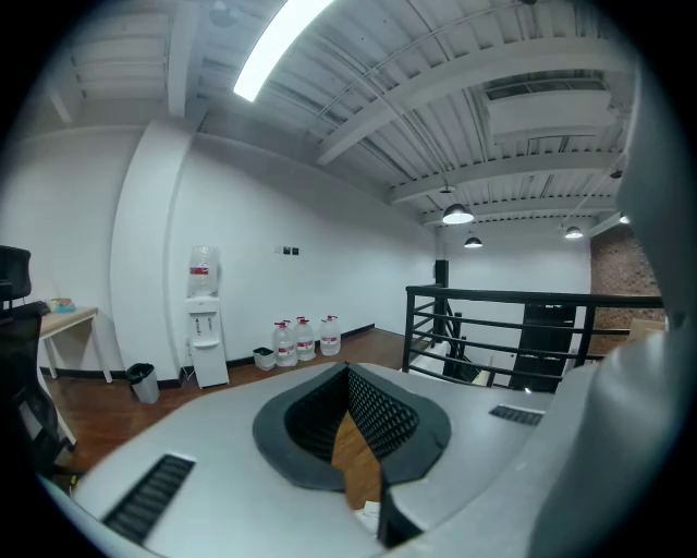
Looking through the camera, the spot at pixel (427, 178) is about 2.66 m away.
Looking through the camera, the spot at pixel (343, 275) is about 2.59 m away.
Looking through the camera, the spot at pixel (487, 266) is about 4.06 m away.
Looking through the camera, the spot at pixel (341, 346) is about 2.31 m away.
Looking through the camera, the spot at pixel (312, 273) is about 2.21 m away.
Looking through the camera, the spot at pixel (294, 282) is about 2.04 m away.
